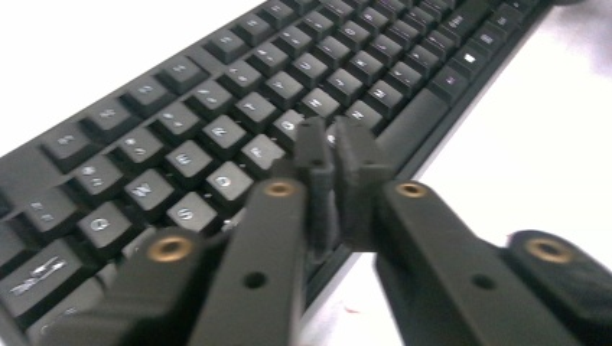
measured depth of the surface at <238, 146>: 0.135 metres
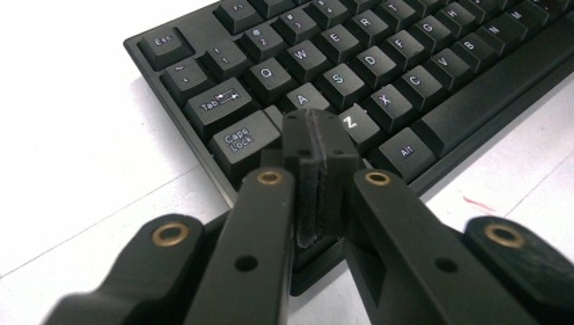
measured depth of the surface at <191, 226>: 0.060 metres
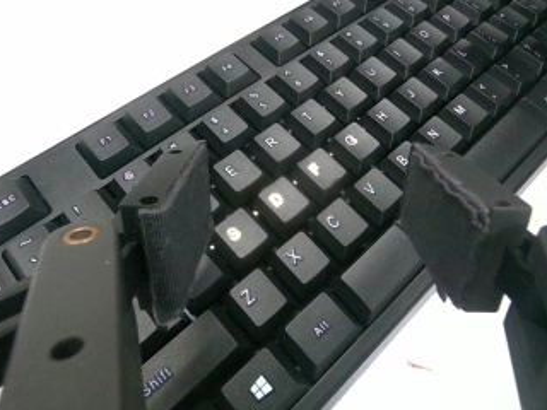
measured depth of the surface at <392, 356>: 0.124 metres
